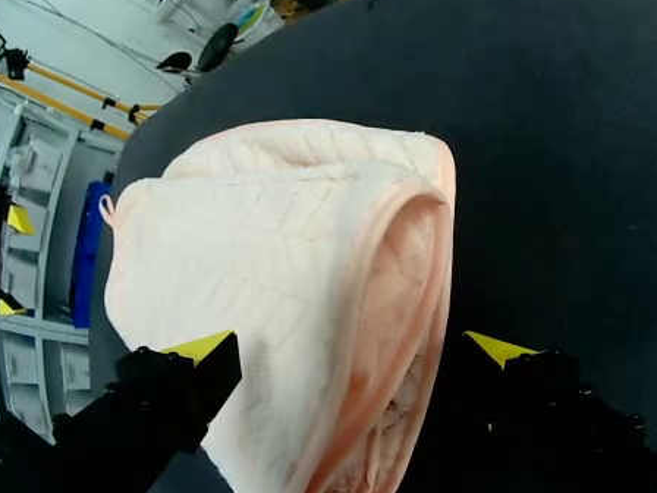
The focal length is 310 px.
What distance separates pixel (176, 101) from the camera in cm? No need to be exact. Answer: About 41 cm
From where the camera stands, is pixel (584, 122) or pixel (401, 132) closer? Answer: Pixel (584, 122)
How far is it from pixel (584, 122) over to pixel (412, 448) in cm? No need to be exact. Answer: About 15 cm
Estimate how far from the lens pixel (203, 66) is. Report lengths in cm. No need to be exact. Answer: About 125 cm
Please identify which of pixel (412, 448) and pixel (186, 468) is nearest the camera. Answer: Pixel (412, 448)
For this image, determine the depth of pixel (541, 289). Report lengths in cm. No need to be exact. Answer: About 9 cm
